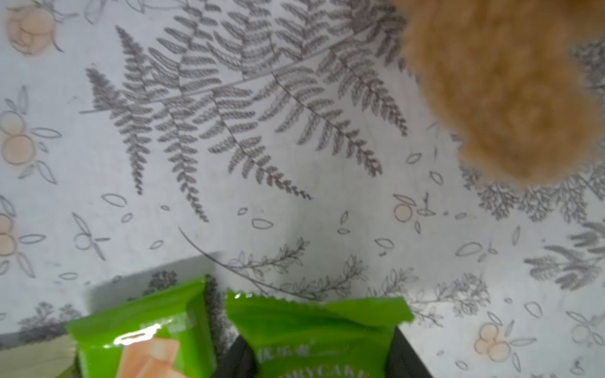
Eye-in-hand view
depth at point (28, 17):
0.110 m.
closest between point (539, 118) and point (311, 199):
Point (539, 118).
camera range to point (223, 319):
0.116 m.
point (596, 156) z-depth:
0.106 m.
lens-to-point (562, 280) distance:
0.110 m.
real distance point (311, 199) to point (562, 280):
0.115 m.
point (379, 40) depth:
0.106 m.
